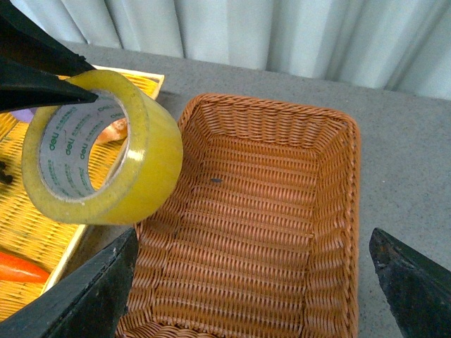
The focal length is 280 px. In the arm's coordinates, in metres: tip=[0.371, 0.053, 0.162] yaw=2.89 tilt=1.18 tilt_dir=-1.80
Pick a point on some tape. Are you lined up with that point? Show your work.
Tape: pixel (106, 155)
Where the gripper would land if lowered vertically: (243, 333)
Gap right in the image ≈ -0.207 m
Gap up in the image ≈ 0.239 m
Image right, in the arm's axes = (cos(yaw), sin(yaw)) = (cos(2.89), sin(2.89)) = (-0.969, 0.249)
Image up, in the arm's axes = (-sin(yaw), cos(yaw)) = (-0.249, -0.969)
Move = gap right × image right + gap up × image up = -0.207 × (-0.969, 0.249) + 0.239 × (-0.249, -0.969) = (0.141, -0.283) m
Goal = tip + move = (0.371, 0.053) + (0.141, -0.283) = (0.512, -0.230) m
Distance to move = √(0.141² + (-0.283)²) = 0.316 m
Lined up (within 0.02 m)? 0.316 ≥ 0.02, so no
